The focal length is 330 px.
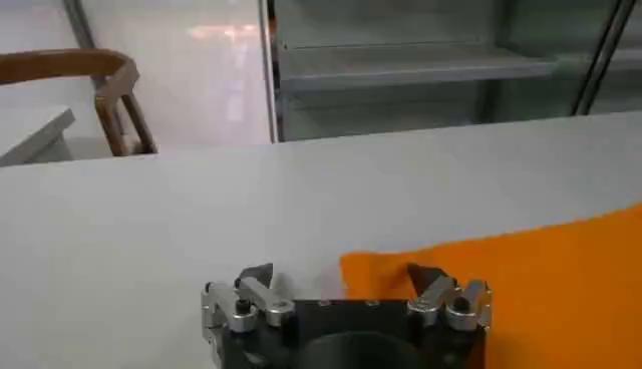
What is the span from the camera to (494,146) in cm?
40.2

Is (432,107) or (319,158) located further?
(432,107)

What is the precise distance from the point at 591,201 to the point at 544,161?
77 millimetres

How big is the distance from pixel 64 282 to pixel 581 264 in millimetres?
365

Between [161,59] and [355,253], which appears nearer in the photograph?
[355,253]

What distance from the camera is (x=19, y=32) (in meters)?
1.247

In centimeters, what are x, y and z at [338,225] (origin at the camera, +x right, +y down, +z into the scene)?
(1.4, 3.1, 27.9)

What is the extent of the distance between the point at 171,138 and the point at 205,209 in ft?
4.594

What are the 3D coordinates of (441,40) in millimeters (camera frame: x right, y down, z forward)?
(478, -591, 1313)

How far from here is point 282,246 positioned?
258 millimetres

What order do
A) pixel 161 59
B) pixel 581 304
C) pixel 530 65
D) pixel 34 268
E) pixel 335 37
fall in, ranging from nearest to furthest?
pixel 581 304 → pixel 34 268 → pixel 530 65 → pixel 335 37 → pixel 161 59

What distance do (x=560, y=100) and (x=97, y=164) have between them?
1294mm

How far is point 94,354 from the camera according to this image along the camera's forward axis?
184 mm

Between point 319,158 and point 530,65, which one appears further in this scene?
point 530,65

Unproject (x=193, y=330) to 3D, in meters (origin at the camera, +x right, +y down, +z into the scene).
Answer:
(-0.077, 0.084, 0.196)

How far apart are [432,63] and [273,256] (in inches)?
39.03

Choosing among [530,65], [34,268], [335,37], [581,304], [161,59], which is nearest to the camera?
[581,304]

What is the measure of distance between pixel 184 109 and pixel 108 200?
4.250 feet

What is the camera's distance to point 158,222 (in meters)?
0.284

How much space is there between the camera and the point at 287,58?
3.607ft

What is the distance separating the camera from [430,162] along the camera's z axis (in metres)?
0.369

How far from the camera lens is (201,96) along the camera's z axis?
1.467 meters

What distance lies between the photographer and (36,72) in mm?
1122
